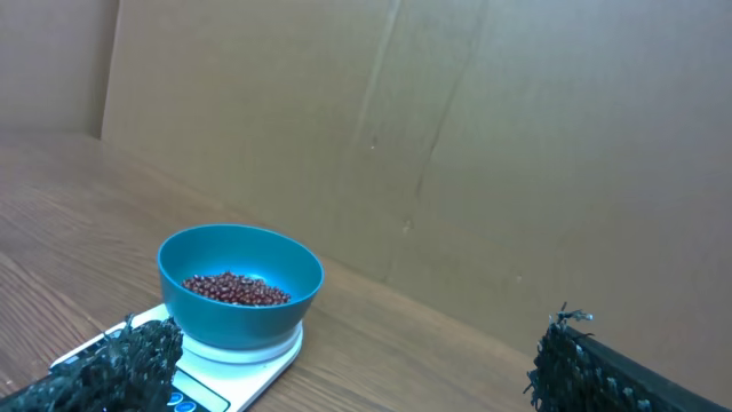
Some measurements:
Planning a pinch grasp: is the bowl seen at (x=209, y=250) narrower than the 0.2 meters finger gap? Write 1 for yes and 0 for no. 1
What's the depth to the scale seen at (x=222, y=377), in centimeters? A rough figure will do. Around 34 centimeters.
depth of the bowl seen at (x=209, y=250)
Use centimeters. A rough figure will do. It's about 44 centimeters away.
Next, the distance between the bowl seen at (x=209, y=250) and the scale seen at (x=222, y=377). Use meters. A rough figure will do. Best guess: 0.15 meters.
